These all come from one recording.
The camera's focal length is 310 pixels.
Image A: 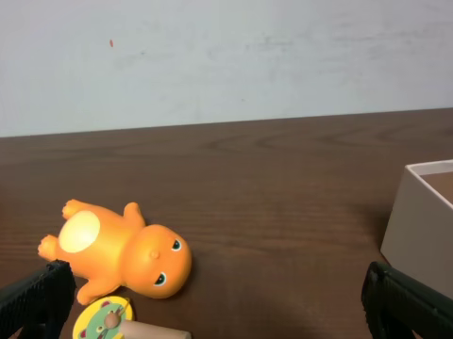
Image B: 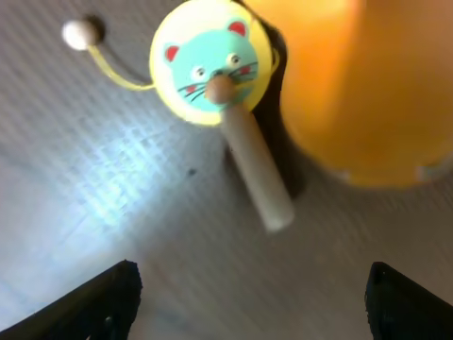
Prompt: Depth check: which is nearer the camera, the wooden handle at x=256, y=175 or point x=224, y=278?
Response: the wooden handle at x=256, y=175

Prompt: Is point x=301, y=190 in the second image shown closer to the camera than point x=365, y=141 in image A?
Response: yes

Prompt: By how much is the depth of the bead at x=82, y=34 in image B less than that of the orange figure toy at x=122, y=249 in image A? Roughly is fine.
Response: 5 inches

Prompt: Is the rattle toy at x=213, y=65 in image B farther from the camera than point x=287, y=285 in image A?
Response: no

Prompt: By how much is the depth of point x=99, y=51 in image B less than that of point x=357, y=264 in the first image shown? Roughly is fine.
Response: 6 inches

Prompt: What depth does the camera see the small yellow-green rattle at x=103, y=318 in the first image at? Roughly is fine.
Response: 10 inches

